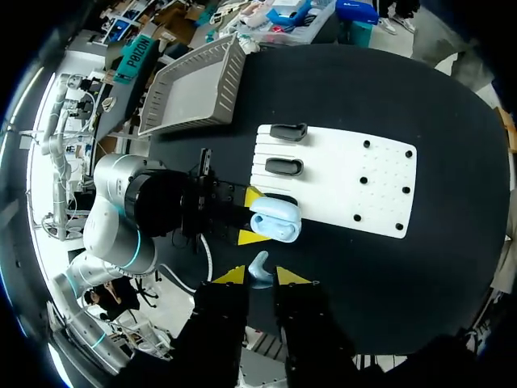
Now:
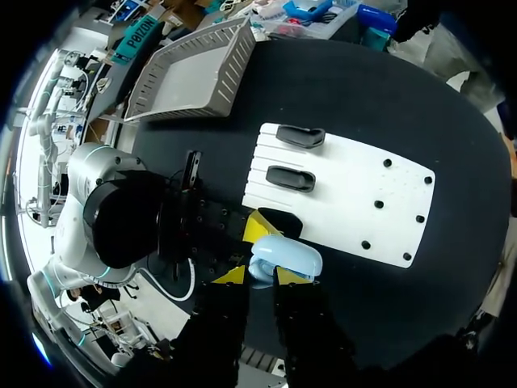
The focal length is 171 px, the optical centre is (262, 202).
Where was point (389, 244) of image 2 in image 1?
[379, 216]
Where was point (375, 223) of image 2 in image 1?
[363, 198]
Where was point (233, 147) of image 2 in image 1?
[237, 148]
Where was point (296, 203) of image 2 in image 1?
[293, 187]
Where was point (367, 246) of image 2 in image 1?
[359, 219]
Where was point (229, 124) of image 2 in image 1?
[232, 129]
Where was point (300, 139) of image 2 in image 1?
[290, 134]
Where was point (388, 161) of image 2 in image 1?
[367, 142]
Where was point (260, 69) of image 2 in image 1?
[252, 80]
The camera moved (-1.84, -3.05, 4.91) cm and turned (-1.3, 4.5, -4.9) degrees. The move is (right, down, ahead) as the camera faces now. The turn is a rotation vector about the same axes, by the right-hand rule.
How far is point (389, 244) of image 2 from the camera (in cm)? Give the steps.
Same point in image 1: (379, 216)
Lens distortion: too large to triangulate
Depth ≈ 19.6 cm
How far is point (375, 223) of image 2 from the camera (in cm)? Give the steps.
Same point in image 1: (363, 198)
Lens distortion: too large to triangulate
Depth ≈ 20.4 cm
